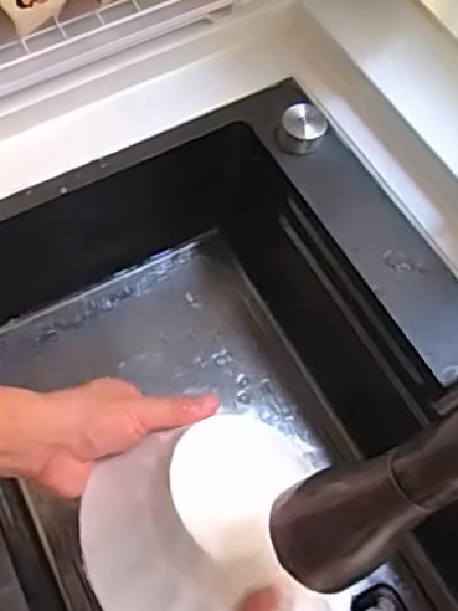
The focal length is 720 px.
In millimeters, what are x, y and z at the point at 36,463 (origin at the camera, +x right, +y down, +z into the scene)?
(-124, 98, 466)

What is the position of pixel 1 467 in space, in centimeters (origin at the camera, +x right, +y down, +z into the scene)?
(-14.4, 10.0, 45.7)

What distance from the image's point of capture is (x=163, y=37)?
0.663 meters

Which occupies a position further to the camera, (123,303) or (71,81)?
(123,303)

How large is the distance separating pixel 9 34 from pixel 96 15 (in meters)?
0.084

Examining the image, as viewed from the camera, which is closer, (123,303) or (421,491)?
(421,491)

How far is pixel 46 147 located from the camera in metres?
0.668

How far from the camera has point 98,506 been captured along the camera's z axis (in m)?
0.491

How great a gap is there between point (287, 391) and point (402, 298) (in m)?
0.218

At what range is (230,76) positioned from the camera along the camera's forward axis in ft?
2.351

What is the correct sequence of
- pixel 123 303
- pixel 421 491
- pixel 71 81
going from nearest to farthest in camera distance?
pixel 421 491 < pixel 71 81 < pixel 123 303

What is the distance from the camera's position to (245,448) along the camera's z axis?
49.6 cm

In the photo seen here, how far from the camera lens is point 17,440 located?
45.7 cm

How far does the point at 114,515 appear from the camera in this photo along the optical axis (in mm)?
484

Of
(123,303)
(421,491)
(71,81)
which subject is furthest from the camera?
(123,303)

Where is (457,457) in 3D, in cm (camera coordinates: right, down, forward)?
(8.4, 5.5, 31.1)

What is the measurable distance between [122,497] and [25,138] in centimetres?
35.0

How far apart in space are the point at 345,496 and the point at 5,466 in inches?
8.32

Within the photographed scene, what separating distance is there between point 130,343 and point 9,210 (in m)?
0.240

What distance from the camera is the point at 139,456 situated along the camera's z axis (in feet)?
1.651

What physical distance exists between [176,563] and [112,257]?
438mm

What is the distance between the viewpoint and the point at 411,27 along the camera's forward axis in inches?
28.79
